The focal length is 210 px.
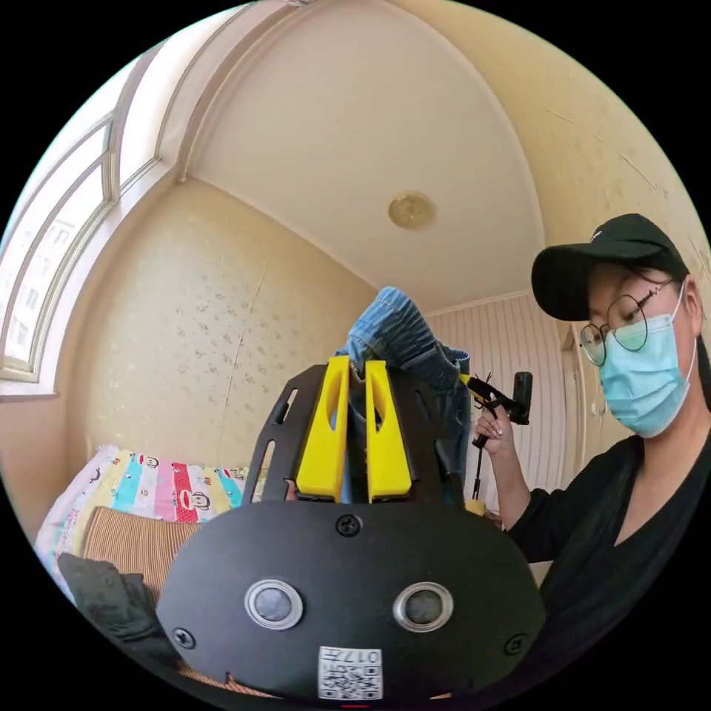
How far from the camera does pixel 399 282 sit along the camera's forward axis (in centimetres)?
271.9
